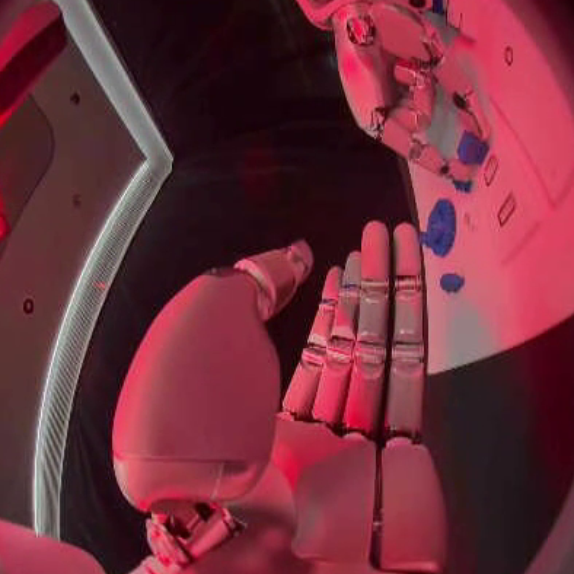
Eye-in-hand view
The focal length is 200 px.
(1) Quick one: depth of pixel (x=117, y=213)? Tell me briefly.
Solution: The depth of pixel (x=117, y=213) is 80.6 centimetres.
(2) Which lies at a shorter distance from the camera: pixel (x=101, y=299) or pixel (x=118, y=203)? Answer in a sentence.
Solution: Comparing pixel (x=101, y=299) with pixel (x=118, y=203), the nearer to the camera is pixel (x=101, y=299).
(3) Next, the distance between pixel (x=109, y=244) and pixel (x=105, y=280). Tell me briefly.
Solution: The straight-line distance between pixel (x=109, y=244) and pixel (x=105, y=280) is 16.3 centimetres.
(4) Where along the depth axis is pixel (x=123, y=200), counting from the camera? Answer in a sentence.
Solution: The distance between the camera and pixel (x=123, y=200) comes out to 84.9 centimetres.
